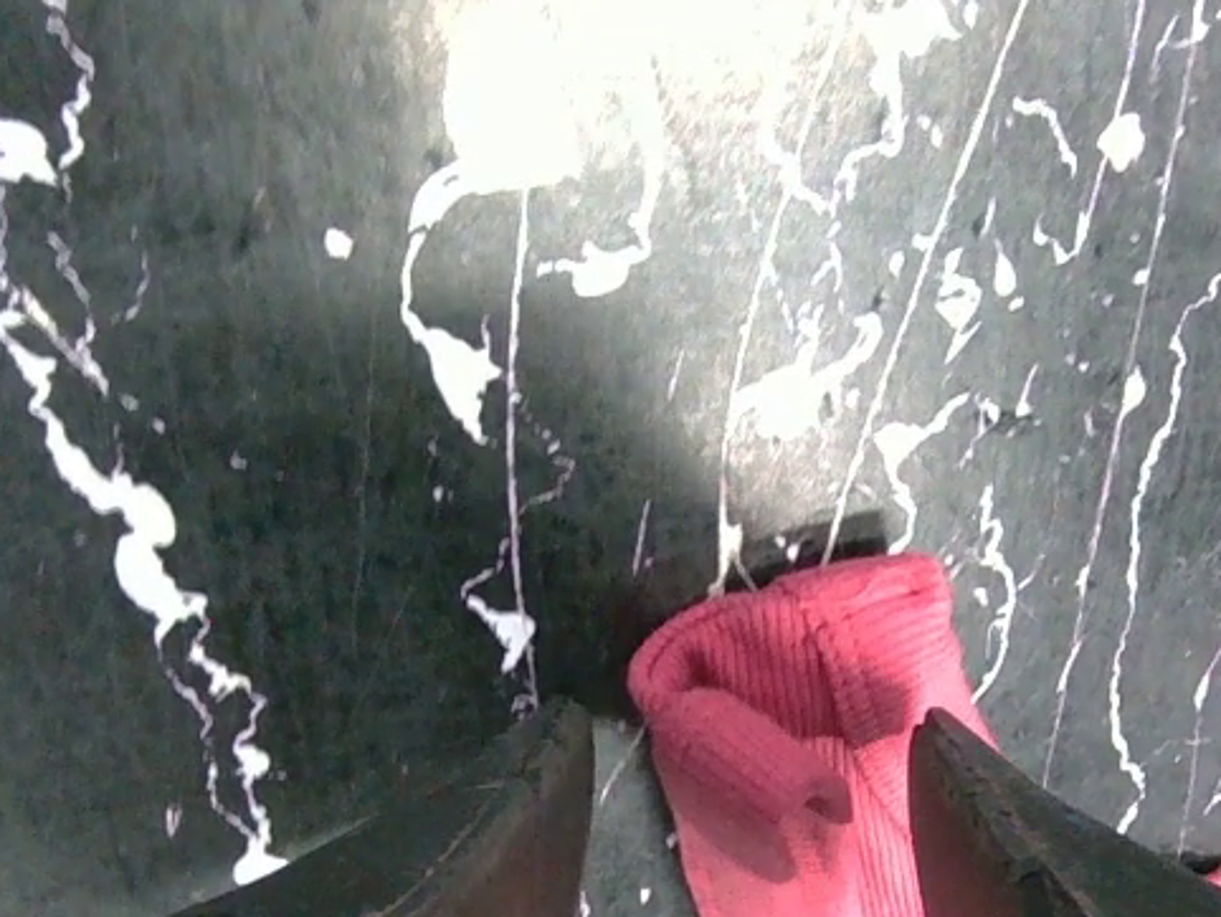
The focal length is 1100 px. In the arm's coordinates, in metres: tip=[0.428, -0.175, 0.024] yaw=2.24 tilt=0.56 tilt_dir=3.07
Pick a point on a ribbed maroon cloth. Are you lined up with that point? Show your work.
Ribbed maroon cloth: at (794, 677)
Spot straight below the gripper: (745, 718)
Gap right in the picture ≈ 0.007 m
Gap up in the picture ≈ 0.006 m
Picture right, in the arm's axes = (cos(yaw), sin(yaw)) = (cos(2.24), sin(2.24)) = (-0.620, 0.784)
Picture up, in the arm's axes = (-sin(yaw), cos(yaw)) = (-0.784, -0.620)
Move = gap right × picture right + gap up × picture up = 0.007 × (-0.620, 0.784) + 0.006 × (-0.784, -0.620) = (-0.009, 0.002) m
New position = tip + move = (0.428, -0.175) + (-0.009, 0.002) = (0.419, -0.173) m
Length of the move = √((-0.009)² + 0.002²) = 0.009 m
Lined up (within 0.02 m)? 0.009 < 0.02, so yes
